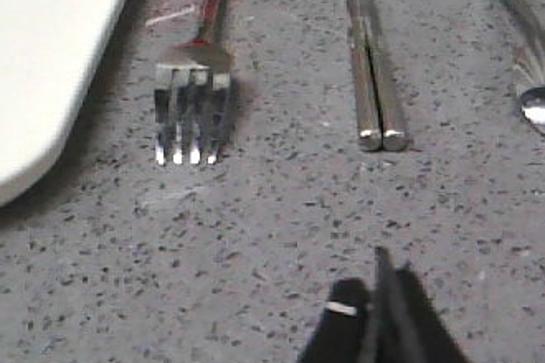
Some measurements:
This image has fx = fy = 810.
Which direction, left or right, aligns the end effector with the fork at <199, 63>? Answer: Left, no doubt.
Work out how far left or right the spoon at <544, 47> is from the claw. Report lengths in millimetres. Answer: Estimate: 60 mm right.
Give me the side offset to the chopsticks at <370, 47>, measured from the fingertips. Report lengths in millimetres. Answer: Maybe 2 mm left.
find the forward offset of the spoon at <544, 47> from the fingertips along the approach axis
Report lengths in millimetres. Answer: I'd say 184 mm.
